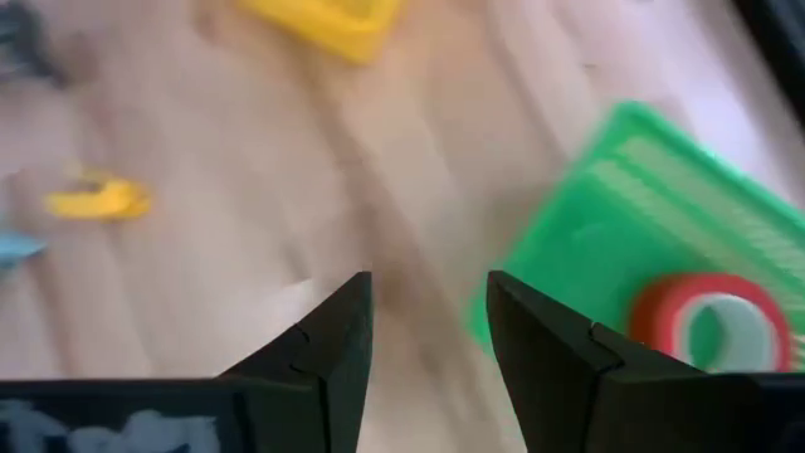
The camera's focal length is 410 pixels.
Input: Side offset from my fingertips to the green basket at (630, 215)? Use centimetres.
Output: right: 10.9
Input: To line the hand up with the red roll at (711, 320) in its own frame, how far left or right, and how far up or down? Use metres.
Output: right: 0.142 / down: 0.058
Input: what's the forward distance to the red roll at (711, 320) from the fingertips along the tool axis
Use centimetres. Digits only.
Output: 7.5
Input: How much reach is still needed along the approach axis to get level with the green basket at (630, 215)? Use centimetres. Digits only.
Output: 10.5
